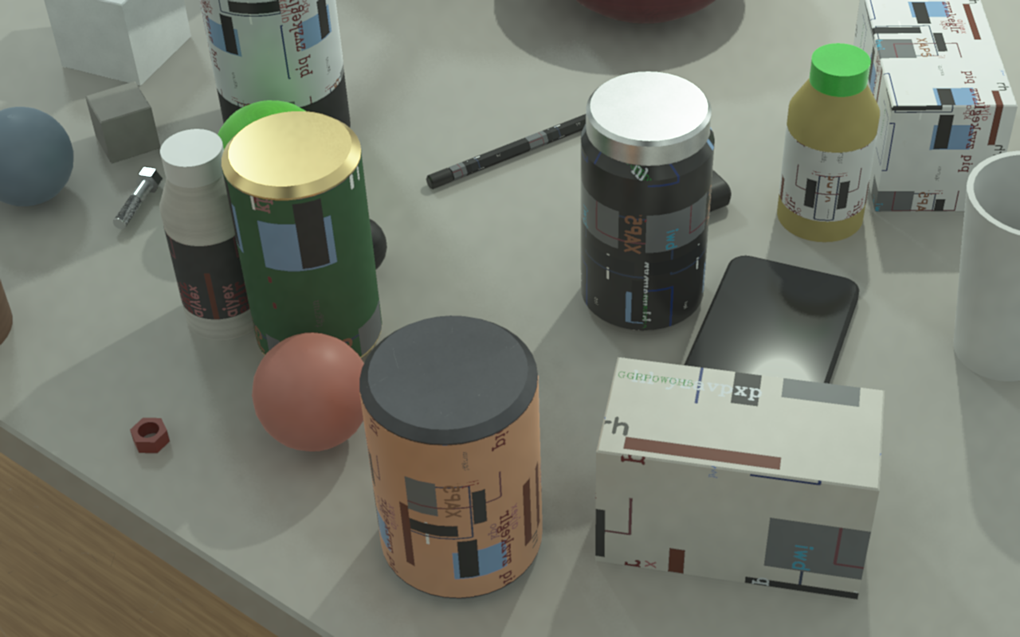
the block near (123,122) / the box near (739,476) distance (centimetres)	46
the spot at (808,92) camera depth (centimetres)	82
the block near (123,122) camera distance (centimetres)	92
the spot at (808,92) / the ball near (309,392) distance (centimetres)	31
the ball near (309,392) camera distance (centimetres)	72
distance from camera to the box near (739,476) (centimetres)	65
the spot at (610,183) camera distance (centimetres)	75
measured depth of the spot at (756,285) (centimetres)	83
